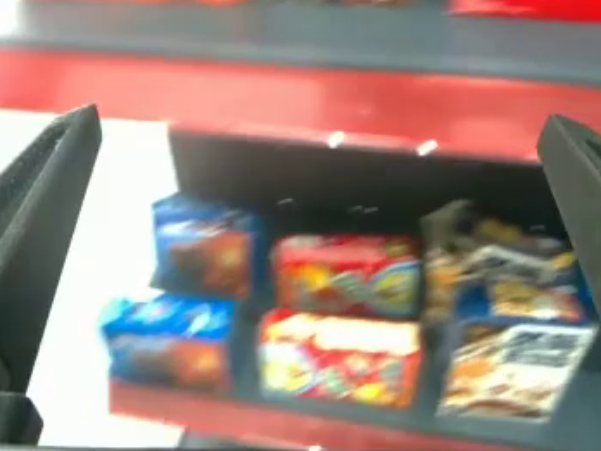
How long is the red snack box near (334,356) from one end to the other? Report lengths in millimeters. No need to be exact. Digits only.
160
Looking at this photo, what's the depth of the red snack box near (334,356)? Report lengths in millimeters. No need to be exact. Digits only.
563
